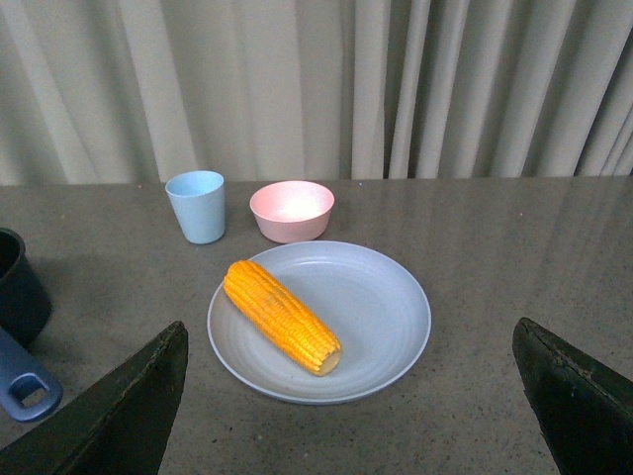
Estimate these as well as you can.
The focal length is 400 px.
What's the z-distance of the corn seen at 282,317 from the camera? Answer in a sentence. -> The range from the camera to the corn seen at 282,317 is 37.0cm.
Quick one: depth of the plate seen at 359,291? Answer in a sentence. -> Relative to the camera, the plate seen at 359,291 sits at a depth of 45.8cm.
side-to-side offset of the corn seen at 282,317 from fingertips
Answer in a sentence. -> Seen from the wrist camera, the corn seen at 282,317 is offset from the fingertips by 4.1cm to the left.
Left/right offset of the plate seen at 359,291 with respect to the end effector? Answer in a sentence. -> Measured left/right from the fingertips, the plate seen at 359,291 sits 4.0cm to the right.
